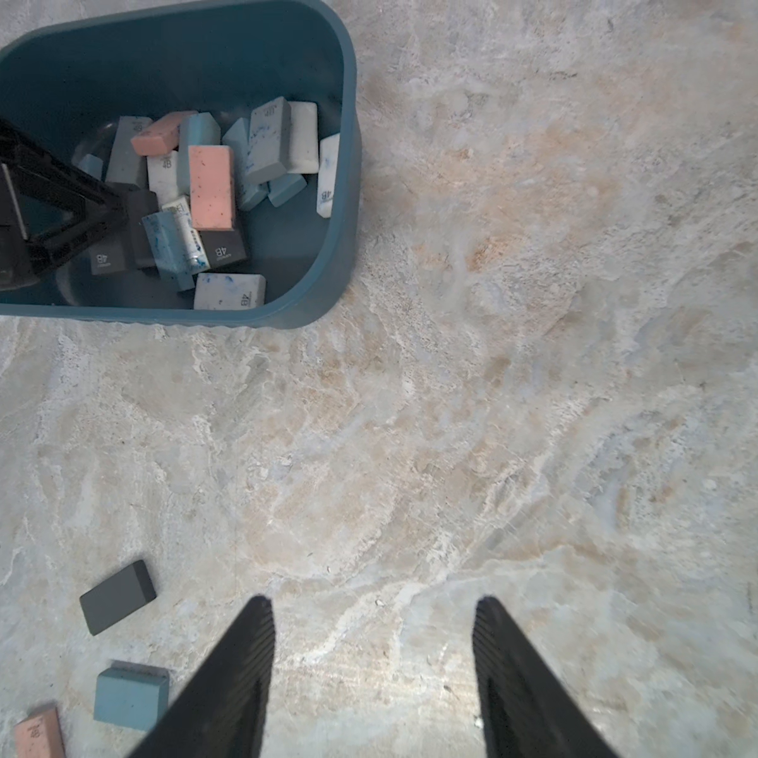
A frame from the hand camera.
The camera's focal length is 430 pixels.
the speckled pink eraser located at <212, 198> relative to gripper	left: 10.0 cm, then up: 6.4 cm, then forward: 20.8 cm
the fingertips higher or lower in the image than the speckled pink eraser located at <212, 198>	lower
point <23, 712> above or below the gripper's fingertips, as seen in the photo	below
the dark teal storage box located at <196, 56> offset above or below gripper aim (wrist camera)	up: 13.5 cm
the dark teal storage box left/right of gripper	left
